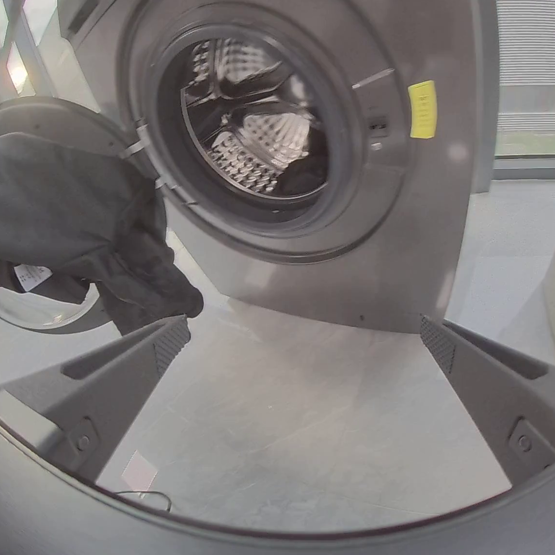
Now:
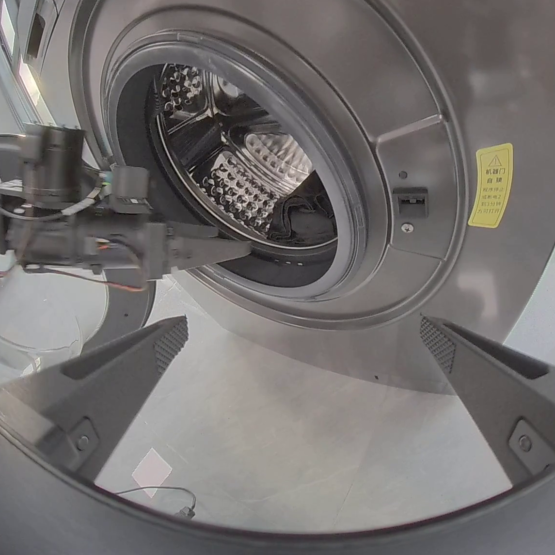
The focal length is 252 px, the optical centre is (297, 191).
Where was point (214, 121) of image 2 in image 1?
[216, 104]
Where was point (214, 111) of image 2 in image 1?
[218, 95]
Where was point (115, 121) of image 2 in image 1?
[157, 86]
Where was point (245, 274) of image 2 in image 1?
[251, 219]
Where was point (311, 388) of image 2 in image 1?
[304, 338]
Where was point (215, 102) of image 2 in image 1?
[220, 86]
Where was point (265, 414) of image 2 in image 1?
[263, 366]
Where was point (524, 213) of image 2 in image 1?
[445, 127]
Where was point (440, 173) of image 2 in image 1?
[391, 105]
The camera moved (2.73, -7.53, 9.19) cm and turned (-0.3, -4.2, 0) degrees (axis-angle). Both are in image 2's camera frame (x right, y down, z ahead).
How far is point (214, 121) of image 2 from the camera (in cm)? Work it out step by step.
Same point in image 1: (216, 104)
Lens distortion: too large to triangulate
Depth ≈ 57.2 cm
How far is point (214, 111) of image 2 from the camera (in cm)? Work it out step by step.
Same point in image 1: (218, 95)
Lens distortion: too large to triangulate
Depth ≈ 57.8 cm
